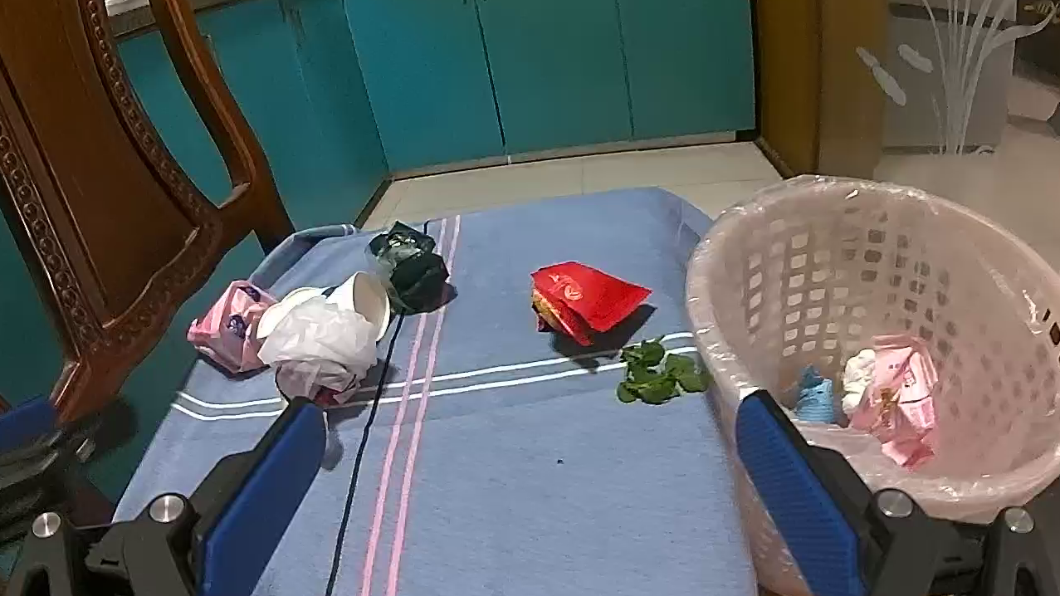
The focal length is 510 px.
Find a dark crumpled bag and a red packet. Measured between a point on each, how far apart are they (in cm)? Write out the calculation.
Dark crumpled bag: pixel (412, 261), depth ≈ 37.5 cm
Red packet: pixel (587, 299), depth ≈ 31.1 cm
Difference in the image plane ≈ 12.5 cm
Depth difference = 37.5 − 31.1 = 6.4 cm
Straight-line distance = √(difference in the image plane² + depth difference²) = √(12.5² + 6.4²) = 14.0 cm
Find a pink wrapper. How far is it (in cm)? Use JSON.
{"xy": [225, 327], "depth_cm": 33.7}
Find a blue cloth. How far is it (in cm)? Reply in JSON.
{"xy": [542, 505], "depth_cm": 23.1}
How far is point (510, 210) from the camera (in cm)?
49.9
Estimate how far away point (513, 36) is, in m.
1.44
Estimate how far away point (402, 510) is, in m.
0.24
